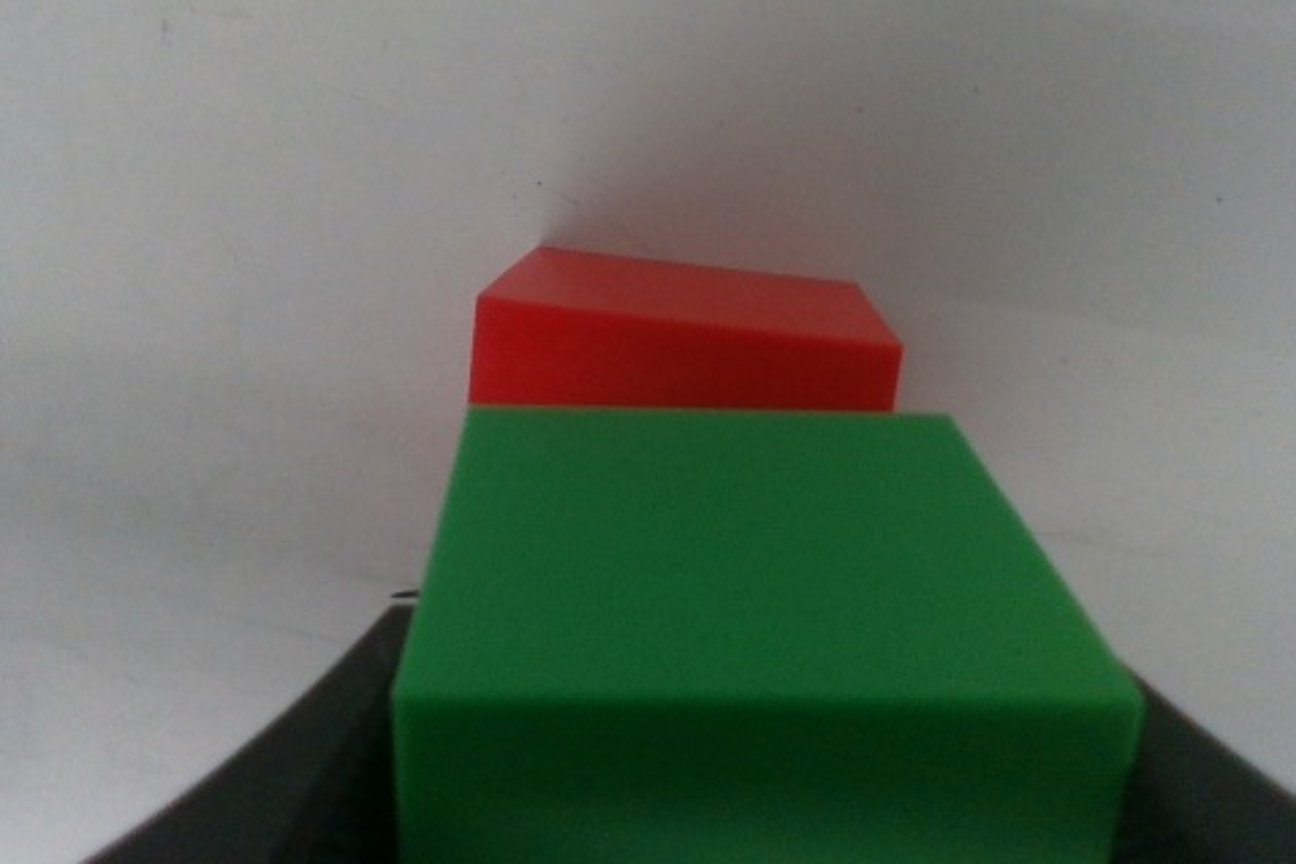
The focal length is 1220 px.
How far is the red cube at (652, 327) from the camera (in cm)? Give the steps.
Actual span: about 5.4 cm
Endpoints: (474, 325), (892, 332)
Apparent span = sqrt((892 - 474)^2 + (332 - 325)^2) = 418 px
Depth = focal length * actual span / apparent span = 1220 * 5.4 / 418 = 15.8 cm
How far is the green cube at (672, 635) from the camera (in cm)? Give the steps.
Actual span: about 5.4 cm
Endpoints: (411, 635), (1096, 635)
Apparent span = 1096 - 411 = 685 px
Depth = focal length * actual span / apparent span = 1220 * 5.4 / 685 = 9.6 cm
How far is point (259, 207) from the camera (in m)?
0.185
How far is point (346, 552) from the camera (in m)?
0.195
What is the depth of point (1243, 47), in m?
0.175
